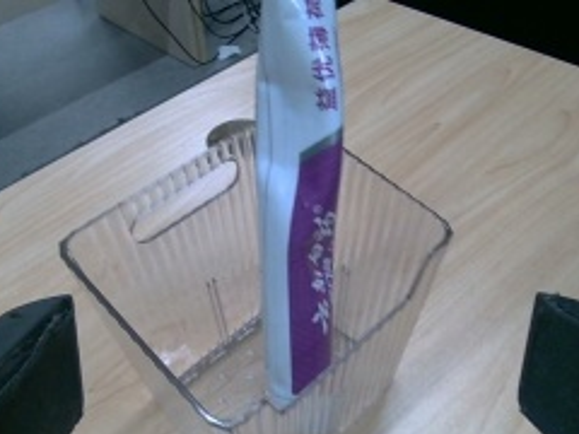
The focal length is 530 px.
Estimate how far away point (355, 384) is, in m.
0.210
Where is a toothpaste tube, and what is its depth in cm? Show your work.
Position in the image: (297, 145)
Edges: (259, 204), (334, 204)
Span in pixels = 334 - 259 = 75 px
Real span ≈ 2.9 cm
Distance = focal length × real span / span in pixels = 530 × 2.9 / 75 = 20.5 cm
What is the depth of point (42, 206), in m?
0.370
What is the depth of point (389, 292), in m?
0.226
